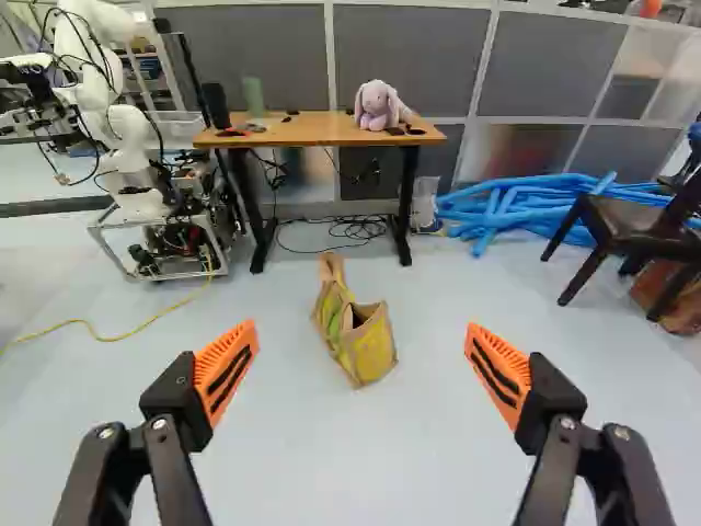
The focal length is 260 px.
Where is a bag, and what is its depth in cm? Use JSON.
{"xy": [352, 336], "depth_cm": 86.3}
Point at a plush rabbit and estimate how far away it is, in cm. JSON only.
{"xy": [380, 110], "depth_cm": 114.5}
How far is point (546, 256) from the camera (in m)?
1.592
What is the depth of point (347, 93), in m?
1.510
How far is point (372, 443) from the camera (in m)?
0.879
